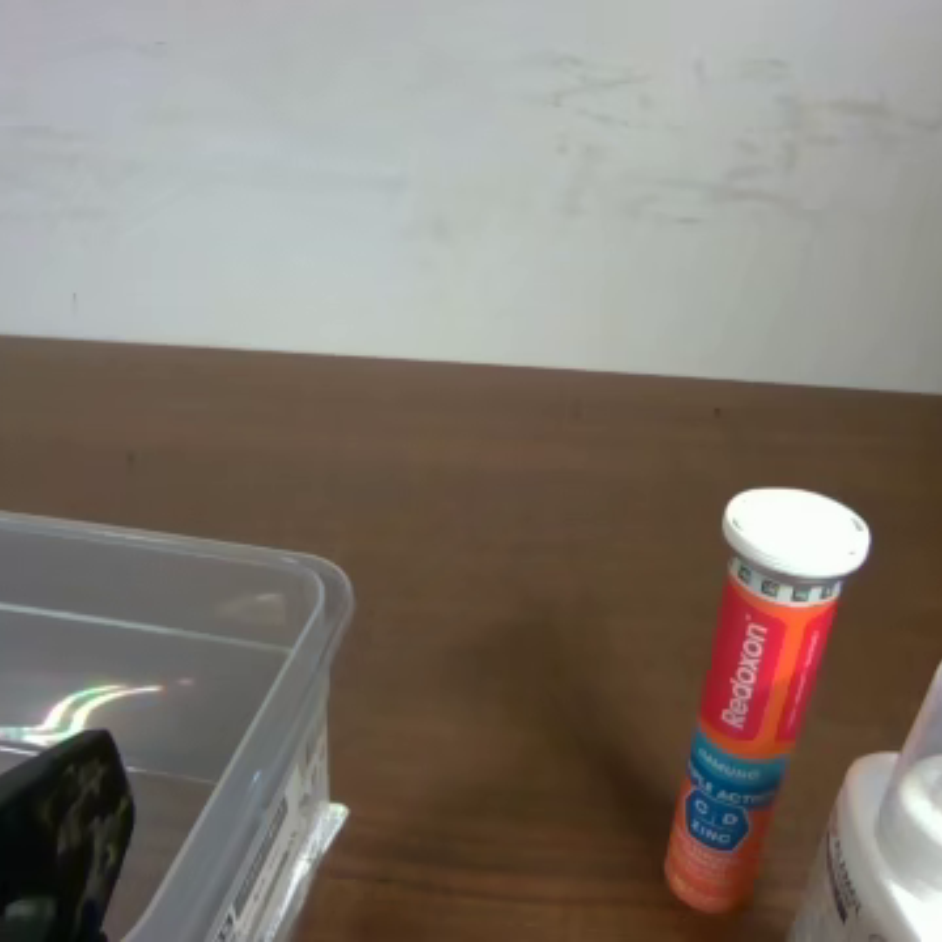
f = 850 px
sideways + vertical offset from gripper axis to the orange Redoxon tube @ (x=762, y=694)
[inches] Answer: 2.2 inches to the right, 2.7 inches down
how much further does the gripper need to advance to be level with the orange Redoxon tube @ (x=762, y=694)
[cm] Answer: approx. 9.7 centimetres
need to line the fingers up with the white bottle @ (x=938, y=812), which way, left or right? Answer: right
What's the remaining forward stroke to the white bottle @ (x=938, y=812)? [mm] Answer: approx. 48 millimetres
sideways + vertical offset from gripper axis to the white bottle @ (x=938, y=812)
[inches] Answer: 3.0 inches to the right, 2.2 inches down
